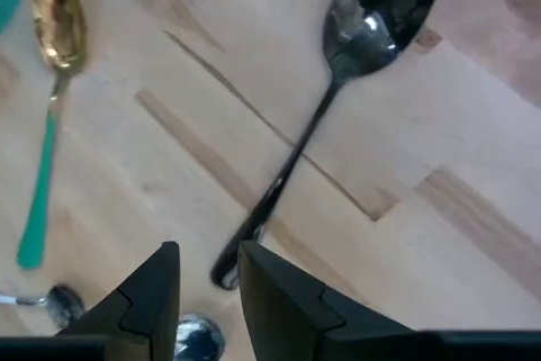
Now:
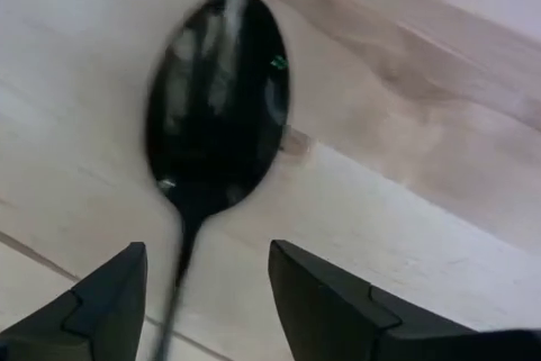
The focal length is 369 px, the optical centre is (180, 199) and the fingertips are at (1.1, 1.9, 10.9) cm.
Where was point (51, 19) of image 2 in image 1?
out of view
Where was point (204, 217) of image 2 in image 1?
[345, 80]
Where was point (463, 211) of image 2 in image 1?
out of view
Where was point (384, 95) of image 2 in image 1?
[507, 13]
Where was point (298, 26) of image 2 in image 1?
out of view
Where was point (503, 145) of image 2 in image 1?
out of view
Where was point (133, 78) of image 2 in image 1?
out of view
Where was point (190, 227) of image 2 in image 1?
[333, 86]
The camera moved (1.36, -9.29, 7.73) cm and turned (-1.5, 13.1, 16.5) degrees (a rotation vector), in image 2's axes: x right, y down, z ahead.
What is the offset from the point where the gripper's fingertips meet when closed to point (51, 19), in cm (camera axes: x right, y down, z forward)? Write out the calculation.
In image 1: out of view, so can't triangulate
Depth by eye ≈ 12.7 cm
Right of the camera = (x - centre x) · depth / focal length = (51 - 180) · 12.7 / 369 = -4.4 cm
Down from the camera = (y - centre y) · depth / focal length = (19 - 199) · 12.7 / 369 = -6.2 cm
From the fingertips = (right, down, depth) - fingertips = (-4.4, -6.2, 12.7) - (1.1, 1.9, 10.9) = (-5.5, -8.1, 1.8) cm
Between the fingers? no
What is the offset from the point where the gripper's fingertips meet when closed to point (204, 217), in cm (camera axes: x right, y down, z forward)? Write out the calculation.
In image 1: (345, 80)
Lens distortion: small
Corrected for the turn = (345, 80) rotated by (1.5, -13.1, -16.5) degrees = (215, 49)
Shift in y = 49 - 217 = -168 px
Pixels from centre = 49 - 199 = -150 px
Depth = (focal length · move down - pixels from centre · move ahead) / shift = (369 · (-9.29) - (-150) · 7.73) / (-168) = (-3428.01 - (-1159.5)) / (-168) = -2268.51 / (-168) = 13.5 cm
Right of the camera = (x - centre x) · depth / focal length = (204 - 180) · 13.5 / 369 = 0.9 cm
Down from the camera = (y - centre y) · depth / focal length = (217 - 199) · 13.5 / 369 = 0.7 cm
From the fingertips = (right, down, depth) - fingertips = (0.9, 0.7, 13.5) - (1.1, 1.9, 10.9) = (-0.2, -1.2, 2.6) cm
Between the fingers? no
